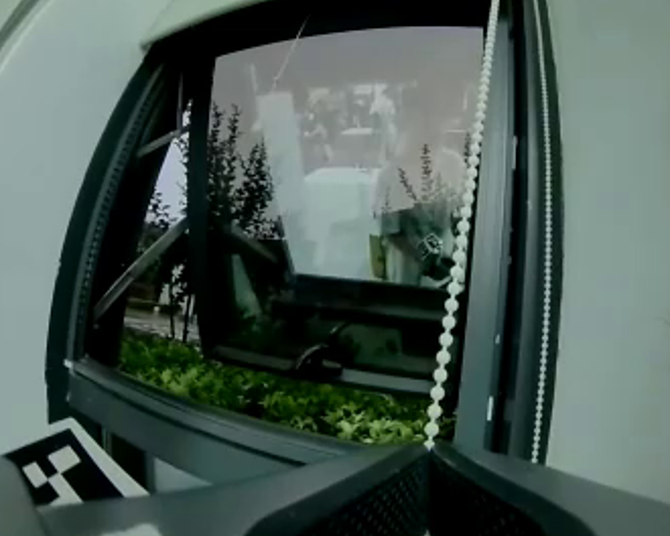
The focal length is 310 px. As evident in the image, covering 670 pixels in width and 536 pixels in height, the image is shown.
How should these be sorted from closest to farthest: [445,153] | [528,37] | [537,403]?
[537,403]
[528,37]
[445,153]

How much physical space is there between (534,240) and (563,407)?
145mm

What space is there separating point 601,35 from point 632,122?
3.94 inches

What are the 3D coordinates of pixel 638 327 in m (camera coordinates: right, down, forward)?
(0.136, 0.025, 0.093)

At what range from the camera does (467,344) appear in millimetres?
257

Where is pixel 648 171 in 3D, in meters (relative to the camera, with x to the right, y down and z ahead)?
(0.143, -0.053, 0.094)

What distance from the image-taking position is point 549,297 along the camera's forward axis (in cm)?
21.0

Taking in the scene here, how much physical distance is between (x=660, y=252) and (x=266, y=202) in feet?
2.23

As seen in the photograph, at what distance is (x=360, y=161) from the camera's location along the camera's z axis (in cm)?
59.4

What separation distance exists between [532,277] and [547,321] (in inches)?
1.61

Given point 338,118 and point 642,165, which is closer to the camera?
point 642,165

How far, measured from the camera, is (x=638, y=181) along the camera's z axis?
0.10m

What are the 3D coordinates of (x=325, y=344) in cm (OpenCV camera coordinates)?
(-2.5, 17.3, 70.5)

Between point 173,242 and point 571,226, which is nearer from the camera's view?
point 571,226

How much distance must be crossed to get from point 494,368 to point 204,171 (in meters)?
0.72

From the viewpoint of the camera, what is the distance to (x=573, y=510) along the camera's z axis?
0.131 ft

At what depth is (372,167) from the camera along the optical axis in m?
0.59

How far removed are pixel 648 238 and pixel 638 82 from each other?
92 millimetres

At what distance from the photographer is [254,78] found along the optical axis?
0.65 m

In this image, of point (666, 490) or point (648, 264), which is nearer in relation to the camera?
point (666, 490)

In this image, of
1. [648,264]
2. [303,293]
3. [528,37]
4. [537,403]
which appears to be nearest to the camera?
[648,264]

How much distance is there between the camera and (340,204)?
62.7 cm

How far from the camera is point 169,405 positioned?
0.38 metres
